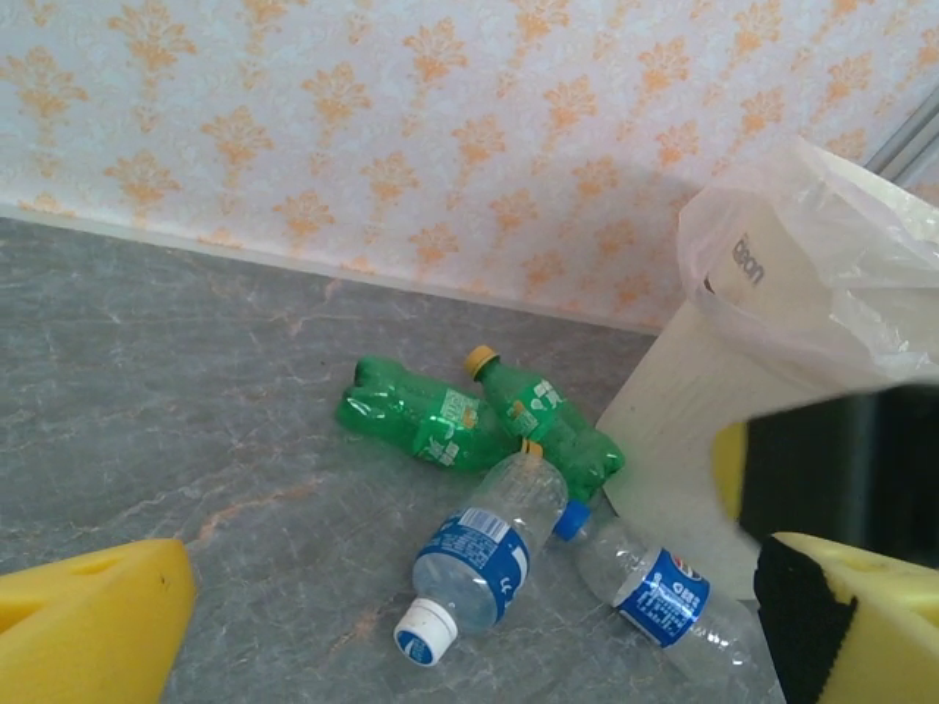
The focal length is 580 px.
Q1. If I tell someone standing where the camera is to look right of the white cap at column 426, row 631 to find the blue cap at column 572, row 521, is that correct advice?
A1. Yes

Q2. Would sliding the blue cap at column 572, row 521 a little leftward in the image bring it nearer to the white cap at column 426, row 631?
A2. Yes

